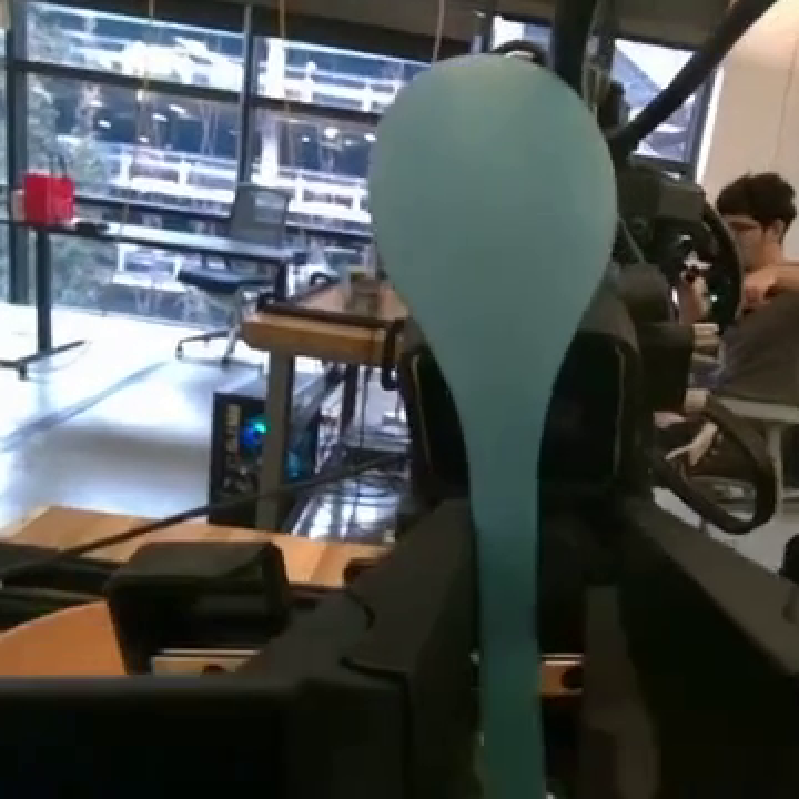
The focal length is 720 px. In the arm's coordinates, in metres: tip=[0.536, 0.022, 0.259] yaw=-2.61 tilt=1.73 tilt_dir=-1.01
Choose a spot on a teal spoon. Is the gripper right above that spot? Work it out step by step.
Teal spoon: at (491, 165)
Spot straight below the gripper: (554, 532)
Error right in the picture ≈ -0.017 m
Error up in the picture ≈ -0.003 m
Picture right, in the arm's axes = (cos(yaw), sin(yaw)) = (cos(-2.61), sin(-2.61)) = (-0.862, -0.507)
Picture up, in the arm's axes = (-sin(yaw), cos(yaw)) = (0.507, -0.862)
Move = error right · picture right + error up · picture up = -0.017 · (-0.862, -0.507) + (-0.003) · (0.507, -0.862) = (0.013, 0.011) m
Target = tip + move = (0.536, 0.022) + (0.013, 0.011) = (0.549, 0.033) m
Distance to move = √(0.013² + 0.011²) = 0.017 m
Lined up (within 0.02 m)? 0.017 < 0.02, so yes
